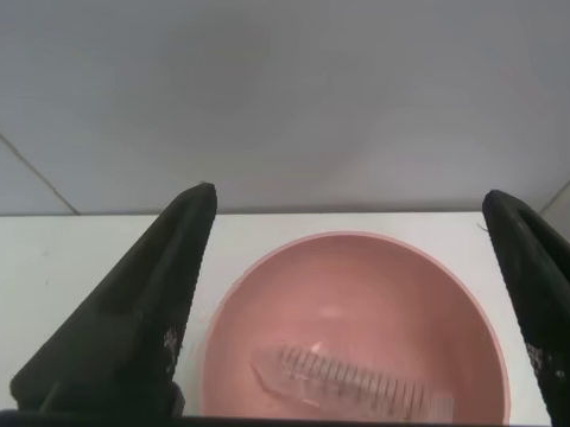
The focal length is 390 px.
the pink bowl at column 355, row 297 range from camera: 0.25 m
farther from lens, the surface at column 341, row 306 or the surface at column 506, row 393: the surface at column 341, row 306
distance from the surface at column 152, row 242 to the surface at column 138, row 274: 0.01 m
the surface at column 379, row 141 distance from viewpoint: 0.25 m
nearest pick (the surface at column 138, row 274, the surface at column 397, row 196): the surface at column 138, row 274
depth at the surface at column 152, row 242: 0.10 m
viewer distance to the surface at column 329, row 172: 0.28 m
